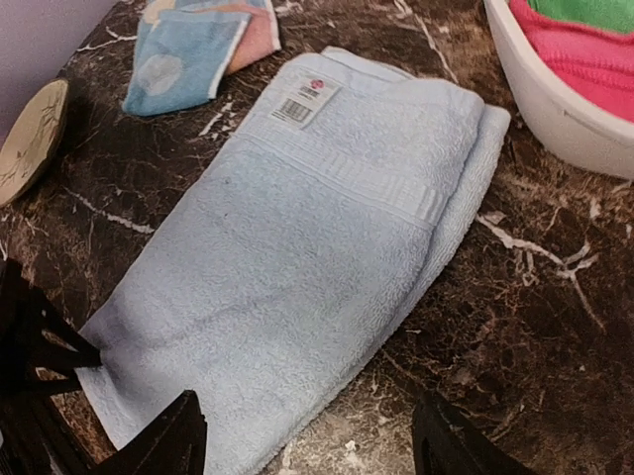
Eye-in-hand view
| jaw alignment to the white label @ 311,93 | 0cm right and 8cm up |
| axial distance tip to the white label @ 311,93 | 18cm |
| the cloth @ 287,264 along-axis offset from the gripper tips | 11cm |
